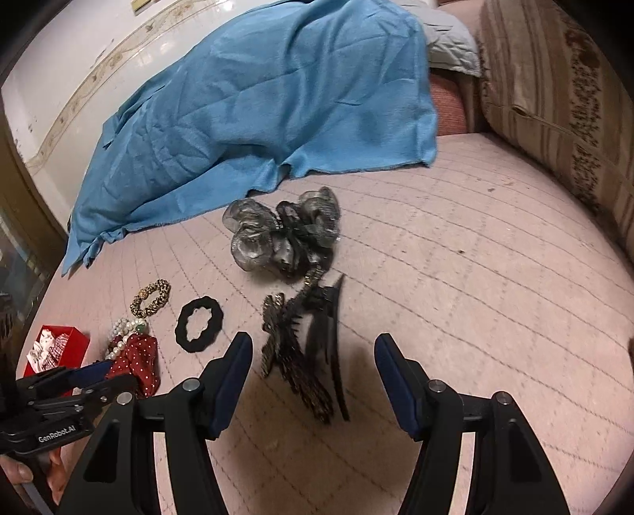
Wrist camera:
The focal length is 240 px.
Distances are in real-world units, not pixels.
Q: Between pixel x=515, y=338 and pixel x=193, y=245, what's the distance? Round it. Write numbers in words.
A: thirty-five centimetres
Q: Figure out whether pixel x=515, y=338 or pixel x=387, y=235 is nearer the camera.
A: pixel x=515, y=338
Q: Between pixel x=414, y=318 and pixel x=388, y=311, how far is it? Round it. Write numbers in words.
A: two centimetres
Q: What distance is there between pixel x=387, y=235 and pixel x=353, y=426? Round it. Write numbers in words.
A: sixteen centimetres
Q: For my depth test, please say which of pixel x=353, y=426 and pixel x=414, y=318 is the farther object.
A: pixel x=414, y=318
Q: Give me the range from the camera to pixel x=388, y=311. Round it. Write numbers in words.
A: sixteen centimetres
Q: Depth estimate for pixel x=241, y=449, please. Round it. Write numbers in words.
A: twelve centimetres
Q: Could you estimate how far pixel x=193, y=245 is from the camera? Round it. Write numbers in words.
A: thirty centimetres
